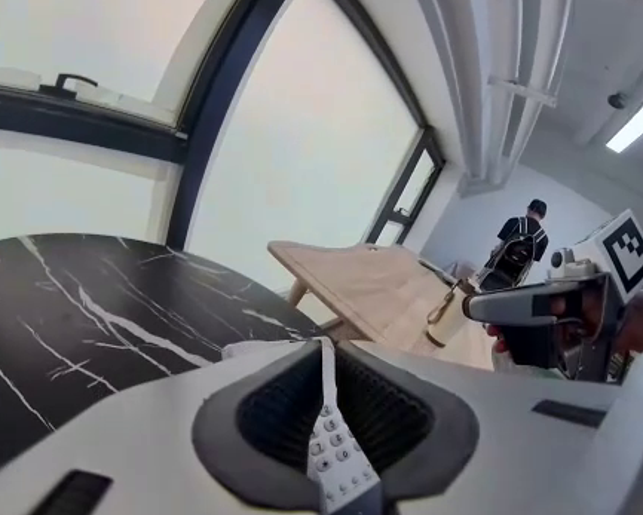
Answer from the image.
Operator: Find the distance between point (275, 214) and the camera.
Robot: 115 cm or so.
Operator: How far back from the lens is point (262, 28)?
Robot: Point (262, 28) sits about 48 cm away.
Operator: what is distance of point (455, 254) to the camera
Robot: 297 cm, roughly.
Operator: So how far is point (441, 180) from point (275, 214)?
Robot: I'd say 215 cm.
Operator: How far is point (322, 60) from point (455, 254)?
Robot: About 306 cm.
